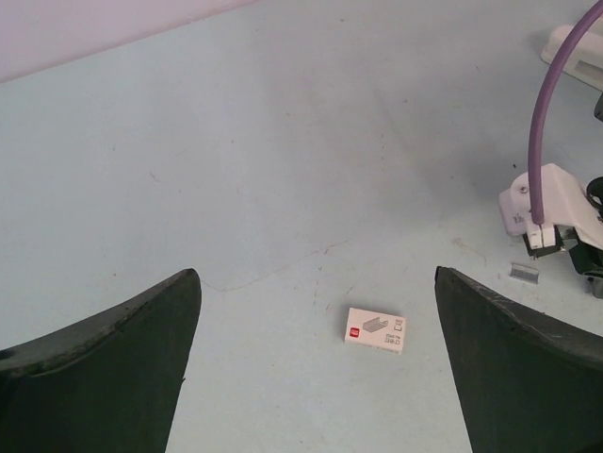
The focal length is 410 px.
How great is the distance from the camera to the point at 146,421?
0.10 m

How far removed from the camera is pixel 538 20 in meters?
0.51

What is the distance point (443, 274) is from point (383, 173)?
0.33 meters

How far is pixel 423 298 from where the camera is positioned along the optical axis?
0.40m

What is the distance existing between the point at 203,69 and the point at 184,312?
490 mm

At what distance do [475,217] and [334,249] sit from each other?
155 mm

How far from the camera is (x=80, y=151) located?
523 mm

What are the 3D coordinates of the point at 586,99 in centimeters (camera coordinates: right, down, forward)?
(33.8, -15.0, 46.0)

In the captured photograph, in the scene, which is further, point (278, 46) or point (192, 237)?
point (278, 46)

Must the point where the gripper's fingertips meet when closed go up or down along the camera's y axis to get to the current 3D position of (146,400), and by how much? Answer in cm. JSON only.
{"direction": "down", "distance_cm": 2.6}

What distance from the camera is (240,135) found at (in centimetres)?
50.0

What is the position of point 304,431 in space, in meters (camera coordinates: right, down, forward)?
(0.003, 0.186, 0.366)

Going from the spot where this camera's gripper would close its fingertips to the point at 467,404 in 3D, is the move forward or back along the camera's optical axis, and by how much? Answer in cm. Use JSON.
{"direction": "back", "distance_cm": 3.4}

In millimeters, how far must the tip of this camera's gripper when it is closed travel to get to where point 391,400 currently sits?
270

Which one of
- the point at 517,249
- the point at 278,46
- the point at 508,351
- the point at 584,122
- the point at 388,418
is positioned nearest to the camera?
the point at 508,351

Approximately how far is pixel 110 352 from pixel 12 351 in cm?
1.7

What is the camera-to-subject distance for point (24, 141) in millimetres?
540

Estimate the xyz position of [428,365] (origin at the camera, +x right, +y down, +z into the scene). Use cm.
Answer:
(11.9, 13.0, 37.3)

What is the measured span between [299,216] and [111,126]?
0.28m

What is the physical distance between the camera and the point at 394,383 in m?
0.37

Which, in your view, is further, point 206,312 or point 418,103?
point 418,103

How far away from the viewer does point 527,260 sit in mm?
397

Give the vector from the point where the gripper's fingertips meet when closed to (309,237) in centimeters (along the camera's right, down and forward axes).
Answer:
(0.3, -0.6, 28.8)

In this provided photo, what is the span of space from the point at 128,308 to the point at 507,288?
38.0 centimetres

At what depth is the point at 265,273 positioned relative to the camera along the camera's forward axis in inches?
16.87

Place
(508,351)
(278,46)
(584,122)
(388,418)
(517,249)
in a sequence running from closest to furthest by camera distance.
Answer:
(508,351) → (388,418) → (517,249) → (584,122) → (278,46)

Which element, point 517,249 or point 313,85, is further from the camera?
point 313,85
